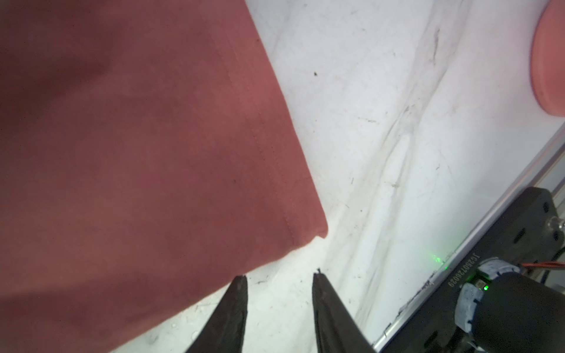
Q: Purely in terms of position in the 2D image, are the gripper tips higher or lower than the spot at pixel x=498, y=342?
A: Higher.
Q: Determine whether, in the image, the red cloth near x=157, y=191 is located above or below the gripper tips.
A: Above.
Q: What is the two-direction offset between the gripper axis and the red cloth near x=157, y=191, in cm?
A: Left 6.1 cm, then up 3.6 cm.
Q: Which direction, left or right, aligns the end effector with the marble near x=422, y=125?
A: Right.
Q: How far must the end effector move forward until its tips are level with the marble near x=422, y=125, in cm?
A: ~7.5 cm.
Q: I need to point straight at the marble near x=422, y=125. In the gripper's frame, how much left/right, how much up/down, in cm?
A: Right 9.9 cm, then up 5.4 cm.
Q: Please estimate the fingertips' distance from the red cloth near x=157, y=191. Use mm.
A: ~74 mm.
